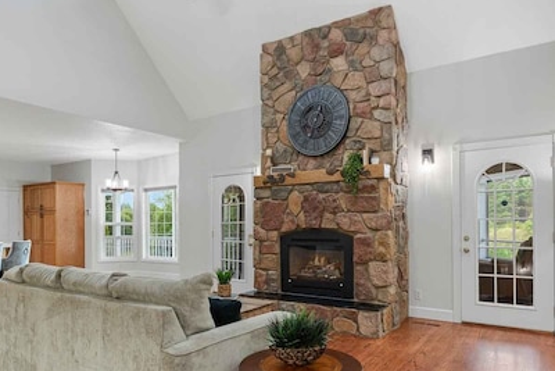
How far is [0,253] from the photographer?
17.3ft

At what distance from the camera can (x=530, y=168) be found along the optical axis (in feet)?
14.4

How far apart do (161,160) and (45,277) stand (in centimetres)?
615

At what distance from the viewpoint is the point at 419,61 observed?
5034 millimetres

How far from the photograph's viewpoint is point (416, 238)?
499 centimetres

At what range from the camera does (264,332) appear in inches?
91.8

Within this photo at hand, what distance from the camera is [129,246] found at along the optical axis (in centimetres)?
890

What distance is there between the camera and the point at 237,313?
7.75ft

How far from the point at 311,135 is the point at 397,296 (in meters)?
2.15

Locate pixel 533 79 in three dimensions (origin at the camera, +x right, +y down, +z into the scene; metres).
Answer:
(2.71, -1.11, 4.43)

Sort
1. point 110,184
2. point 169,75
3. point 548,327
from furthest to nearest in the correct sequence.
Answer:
point 110,184, point 169,75, point 548,327

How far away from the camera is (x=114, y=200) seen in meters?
9.04

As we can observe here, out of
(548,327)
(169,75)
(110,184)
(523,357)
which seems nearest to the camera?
(523,357)

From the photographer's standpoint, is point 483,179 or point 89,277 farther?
point 483,179

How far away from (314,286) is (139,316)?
126 inches

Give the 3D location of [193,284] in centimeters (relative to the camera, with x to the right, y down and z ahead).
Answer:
(-42, 50, 205)

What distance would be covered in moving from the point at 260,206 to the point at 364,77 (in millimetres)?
2045

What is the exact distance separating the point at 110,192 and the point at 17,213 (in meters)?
2.09

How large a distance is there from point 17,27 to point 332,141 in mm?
3844

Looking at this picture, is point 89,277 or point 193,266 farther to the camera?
point 193,266

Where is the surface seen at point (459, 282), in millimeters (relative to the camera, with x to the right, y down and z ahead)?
(2098, 1124, 4699)

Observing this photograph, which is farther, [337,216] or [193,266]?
[193,266]

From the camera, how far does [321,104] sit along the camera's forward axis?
5.05m
